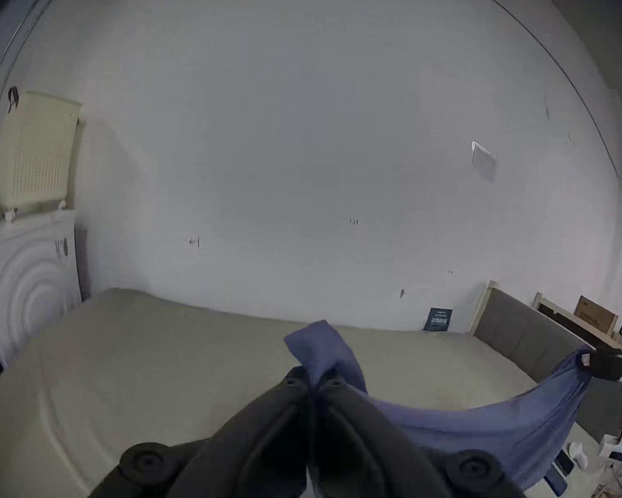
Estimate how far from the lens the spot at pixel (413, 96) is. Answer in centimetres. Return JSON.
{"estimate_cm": 87.1}
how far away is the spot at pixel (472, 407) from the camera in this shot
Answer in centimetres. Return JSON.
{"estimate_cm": 53.1}
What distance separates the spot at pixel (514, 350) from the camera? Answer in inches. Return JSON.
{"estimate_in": 31.1}
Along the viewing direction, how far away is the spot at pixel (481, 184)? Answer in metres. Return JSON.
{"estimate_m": 1.019}
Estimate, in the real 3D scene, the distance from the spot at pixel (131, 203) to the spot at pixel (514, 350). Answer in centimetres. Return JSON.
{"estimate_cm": 192.0}
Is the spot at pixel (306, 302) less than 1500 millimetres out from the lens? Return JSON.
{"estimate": true}
